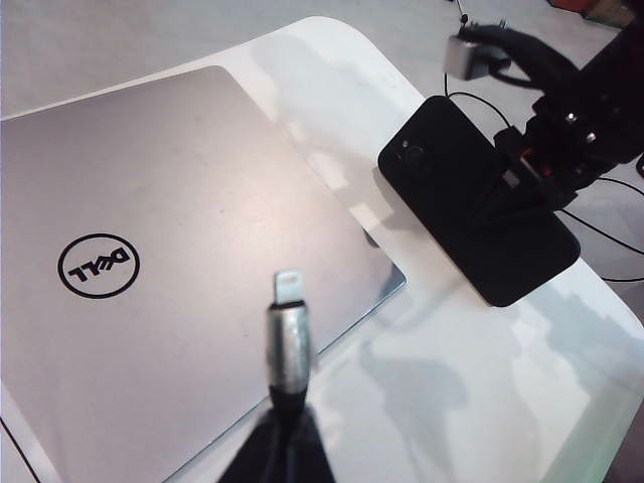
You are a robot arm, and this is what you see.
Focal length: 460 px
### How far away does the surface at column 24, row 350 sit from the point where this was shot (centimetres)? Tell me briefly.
Close to 22.0 centimeters.

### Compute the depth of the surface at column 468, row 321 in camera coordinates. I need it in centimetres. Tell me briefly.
That's 35.1 centimeters.

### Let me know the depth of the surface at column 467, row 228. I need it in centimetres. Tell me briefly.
Somewhere near 35.7 centimeters.

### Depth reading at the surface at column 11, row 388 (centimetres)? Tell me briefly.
Close to 21.1 centimeters.

